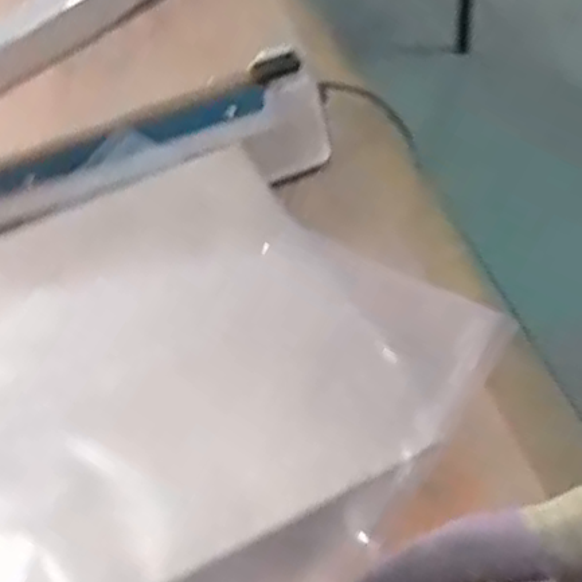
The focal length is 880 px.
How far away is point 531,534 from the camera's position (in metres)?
0.26

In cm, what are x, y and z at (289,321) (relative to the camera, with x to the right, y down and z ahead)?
(-0.1, 2.3, 64.1)

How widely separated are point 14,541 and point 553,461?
0.39 meters

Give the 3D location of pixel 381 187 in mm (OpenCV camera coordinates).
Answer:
(78, -89, 779)

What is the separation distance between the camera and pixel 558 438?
66.9 centimetres

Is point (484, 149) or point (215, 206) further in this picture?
point (484, 149)

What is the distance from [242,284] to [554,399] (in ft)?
0.83

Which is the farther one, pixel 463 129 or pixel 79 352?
pixel 463 129

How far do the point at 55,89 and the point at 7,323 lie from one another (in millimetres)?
372

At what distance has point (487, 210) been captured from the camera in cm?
187.6

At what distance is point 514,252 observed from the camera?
1903mm

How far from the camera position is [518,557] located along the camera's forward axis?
257mm

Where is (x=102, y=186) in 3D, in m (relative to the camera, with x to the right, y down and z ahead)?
(-0.152, -0.084, 0.705)

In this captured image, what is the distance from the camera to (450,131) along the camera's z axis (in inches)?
70.11

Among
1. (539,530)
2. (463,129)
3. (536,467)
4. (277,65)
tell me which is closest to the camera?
(539,530)

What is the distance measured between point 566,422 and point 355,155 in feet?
0.96

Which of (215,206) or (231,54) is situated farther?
(231,54)

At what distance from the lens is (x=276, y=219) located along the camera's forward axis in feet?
2.19

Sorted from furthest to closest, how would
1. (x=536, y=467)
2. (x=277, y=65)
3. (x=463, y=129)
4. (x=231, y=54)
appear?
(x=463, y=129), (x=231, y=54), (x=277, y=65), (x=536, y=467)

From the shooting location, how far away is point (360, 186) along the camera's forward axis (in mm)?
777

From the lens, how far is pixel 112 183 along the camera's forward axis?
70.7cm

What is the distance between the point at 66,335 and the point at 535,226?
1410 mm

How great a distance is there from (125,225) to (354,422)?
8.98 inches
